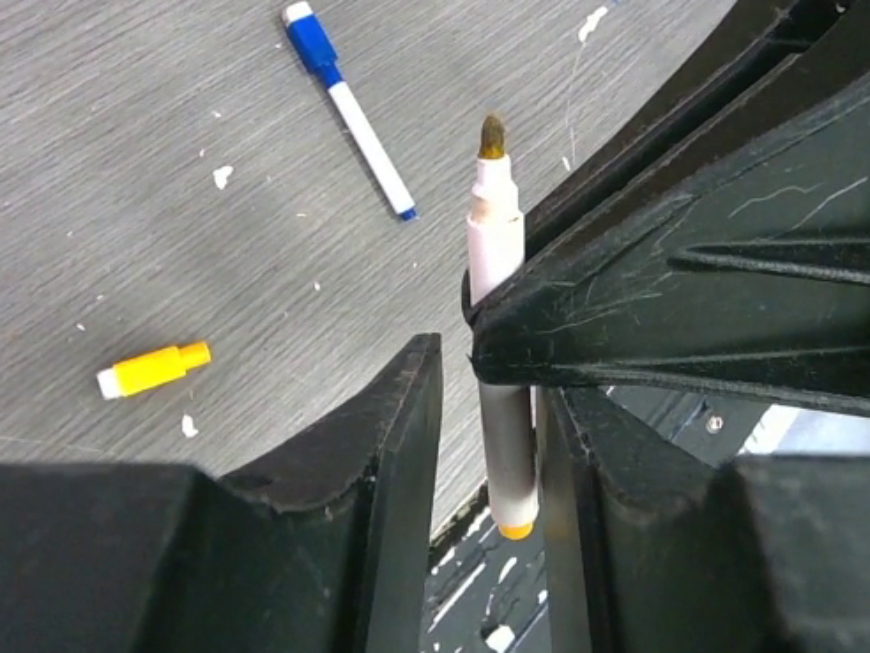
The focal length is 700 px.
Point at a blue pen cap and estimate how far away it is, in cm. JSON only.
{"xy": [315, 52], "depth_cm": 31.5}
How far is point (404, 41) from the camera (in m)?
0.351
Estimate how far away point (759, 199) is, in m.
0.103
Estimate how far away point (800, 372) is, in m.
0.117
